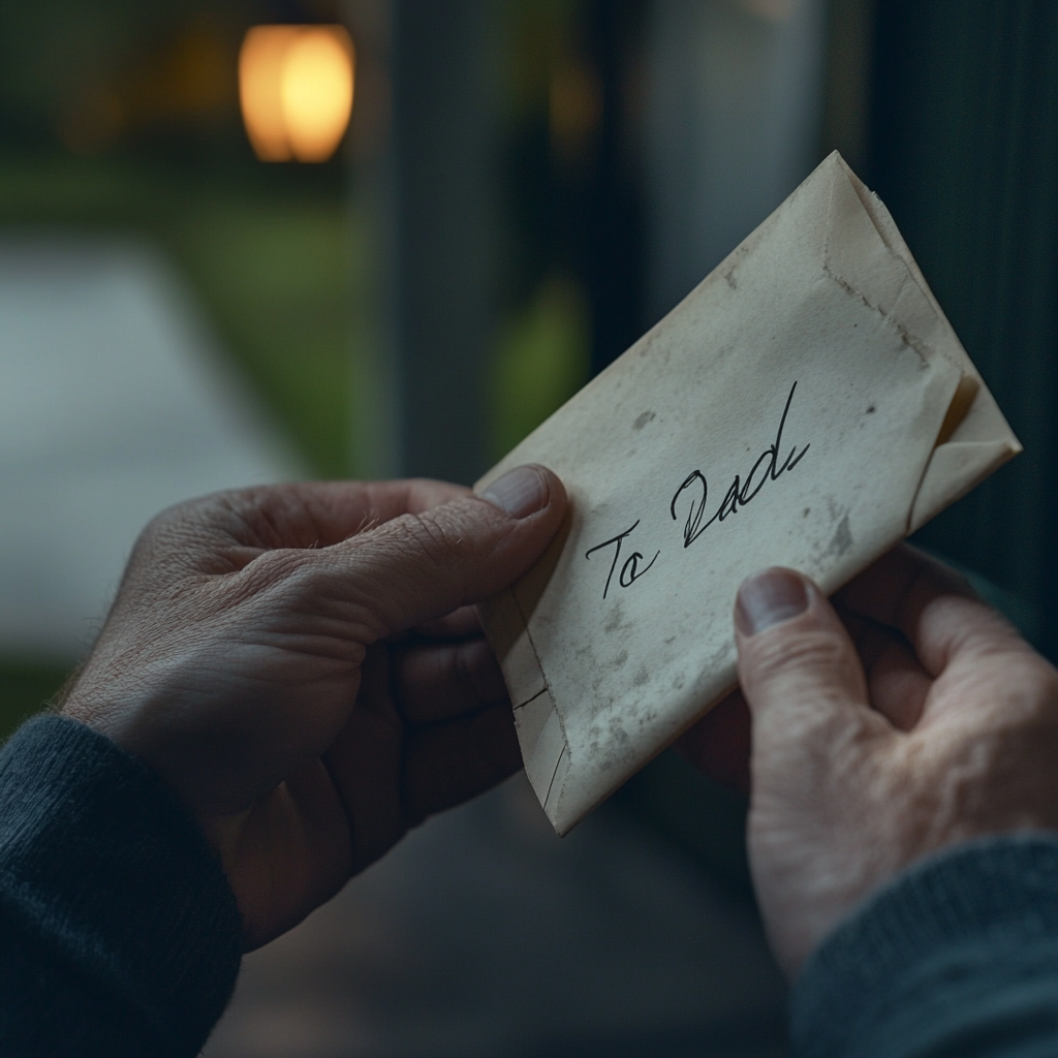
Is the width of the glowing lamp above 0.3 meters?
No.
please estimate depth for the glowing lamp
About 2.52 meters.
